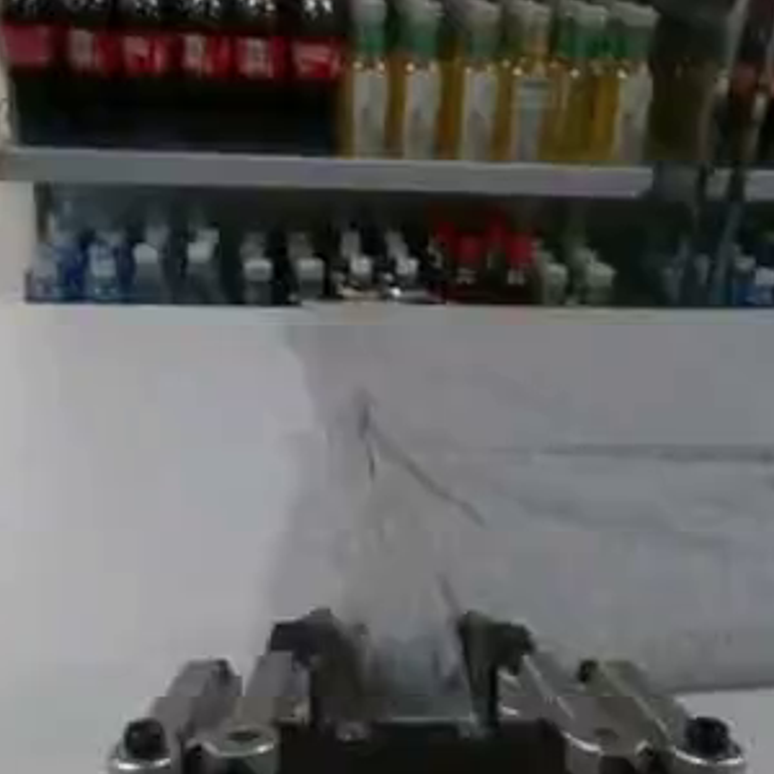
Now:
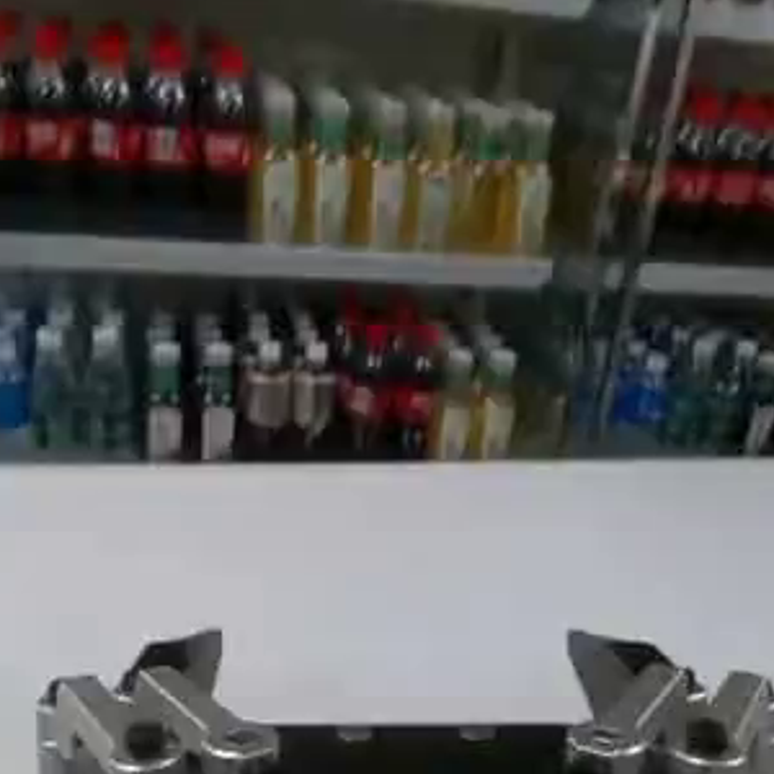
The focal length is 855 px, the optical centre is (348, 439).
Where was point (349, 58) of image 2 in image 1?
out of view
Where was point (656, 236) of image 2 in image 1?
[766, 142]
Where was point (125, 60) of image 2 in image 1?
out of view
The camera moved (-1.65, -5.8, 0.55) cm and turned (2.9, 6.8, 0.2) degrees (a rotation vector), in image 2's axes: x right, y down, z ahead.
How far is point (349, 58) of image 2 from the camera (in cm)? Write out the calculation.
Match in image 1: out of view, so can't triangulate
Depth ≈ 138.4 cm
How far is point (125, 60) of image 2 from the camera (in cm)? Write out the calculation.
Match in image 1: out of view, so can't triangulate
Depth ≈ 103.9 cm
